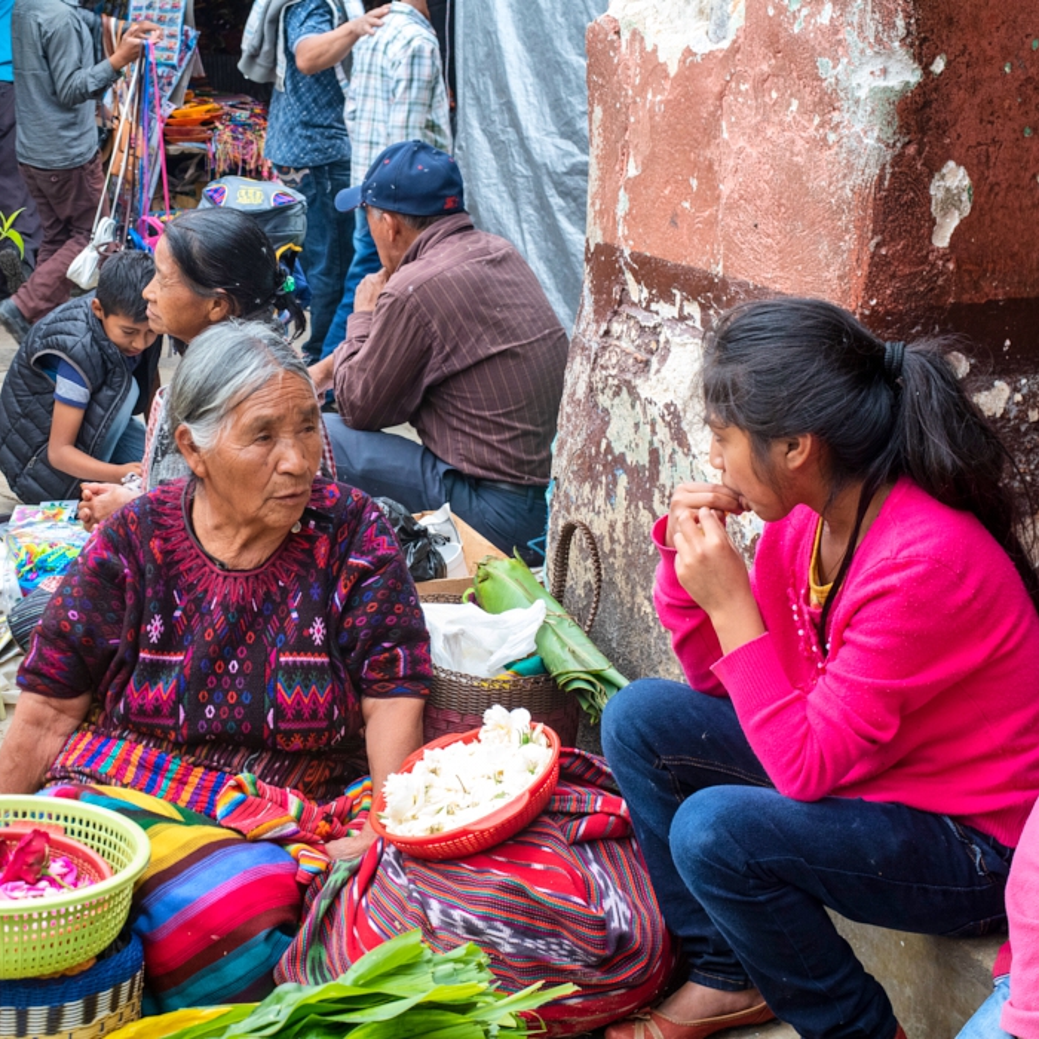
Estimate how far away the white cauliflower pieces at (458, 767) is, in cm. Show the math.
Endpoints: (390, 829), (542, 729)
Real size ≈ 32.7 cm
Apparent size = √((542 − 390)² + (829 − 729)²) = 182 px
Focal length ≈ 1390 px
Depth = focal length × real size / apparent size = 1390 × 32.7 / 182 = 249.7 cm
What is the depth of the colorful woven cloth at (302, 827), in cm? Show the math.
Endpoints: (213, 817), (366, 817)
Real size ≈ 29.4 cm
Apparent size = 366 − 213 = 153 px
Depth = focal length × real size / apparent size = 1390 × 29.4 / 153 = 267.1 cm
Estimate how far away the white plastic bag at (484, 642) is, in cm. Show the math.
Endpoints: (424, 618), (546, 615)
Real size ≈ 26.5 cm
Apparent size = √((546 − 424)² + (618 − 615)²) = 122 px
Depth = focal length × real size / apparent size = 1390 × 26.5 / 122 = 301.9 cm
